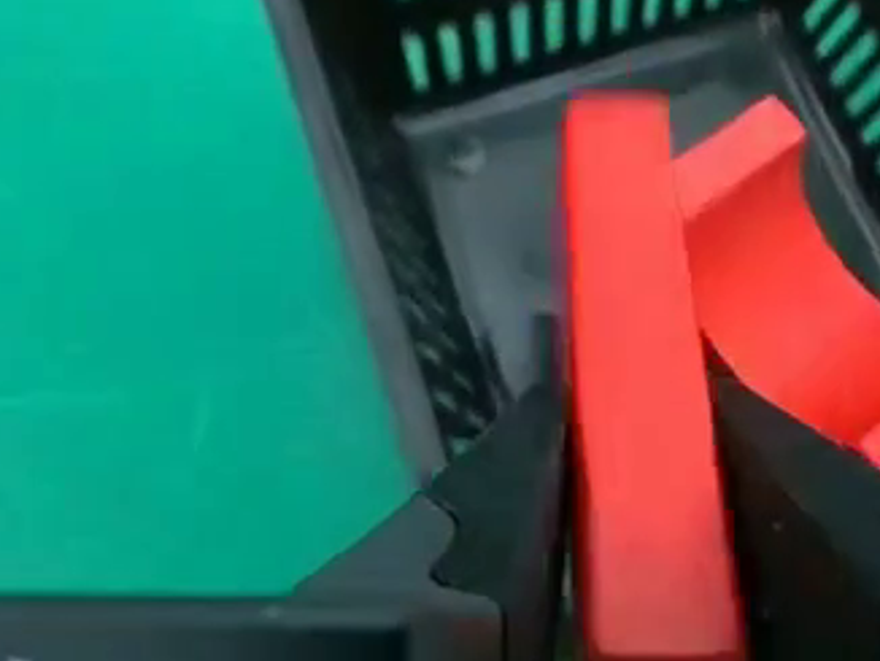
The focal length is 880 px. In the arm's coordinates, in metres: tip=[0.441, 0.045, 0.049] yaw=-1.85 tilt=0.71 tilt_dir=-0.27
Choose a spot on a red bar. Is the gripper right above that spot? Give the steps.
Red bar: pixel (641, 454)
Where the gripper would land: (627, 416)
Offset right in the picture ≈ 0.000 m
Offset up in the picture ≈ -0.007 m
Picture right, in the arm's axes = (cos(yaw), sin(yaw)) = (cos(-1.85), sin(-1.85)) = (-0.276, -0.961)
Picture up, in the arm's axes = (-sin(yaw), cos(yaw)) = (0.961, -0.276)
Move = offset right × picture right + offset up × picture up = 0.000 × (-0.276, -0.961) + (-0.007) × (0.961, -0.276) = (-0.007, 0.002) m
Goal = tip + move = (0.441, 0.045) + (-0.007, 0.002) = (0.434, 0.047) m
Length of the move = √((-0.007)² + 0.002²) = 0.007 m
Lined up (within 0.02 m)? 0.007 < 0.02, so yes
